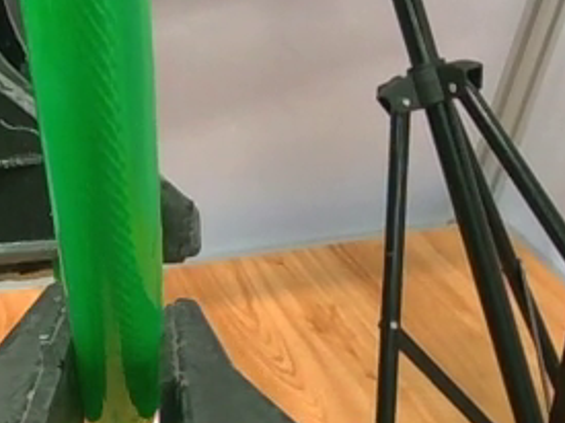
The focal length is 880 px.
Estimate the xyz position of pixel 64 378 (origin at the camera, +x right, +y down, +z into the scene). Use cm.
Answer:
(-2.7, 2.1, 10.7)

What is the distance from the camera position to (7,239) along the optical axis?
0.207 meters

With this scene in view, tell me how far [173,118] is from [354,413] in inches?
12.11

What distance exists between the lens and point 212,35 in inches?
30.81

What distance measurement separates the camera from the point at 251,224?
0.918m

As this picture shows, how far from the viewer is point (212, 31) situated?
0.781m

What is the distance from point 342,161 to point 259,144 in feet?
0.329

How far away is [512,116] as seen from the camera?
98.5 cm

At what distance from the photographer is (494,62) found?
3.124 feet

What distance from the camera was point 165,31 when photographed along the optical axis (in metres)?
0.760

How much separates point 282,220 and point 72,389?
816 millimetres

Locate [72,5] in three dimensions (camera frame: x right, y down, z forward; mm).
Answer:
(-21, -20, 85)

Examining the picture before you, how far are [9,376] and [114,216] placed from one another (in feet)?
0.074

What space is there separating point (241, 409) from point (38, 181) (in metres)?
0.130

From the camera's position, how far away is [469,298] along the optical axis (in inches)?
34.26

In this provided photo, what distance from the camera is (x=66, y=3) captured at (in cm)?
8.5

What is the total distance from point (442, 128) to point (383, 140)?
33.0cm

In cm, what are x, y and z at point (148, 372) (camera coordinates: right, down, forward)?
(-1.8, 2.1, 11.6)
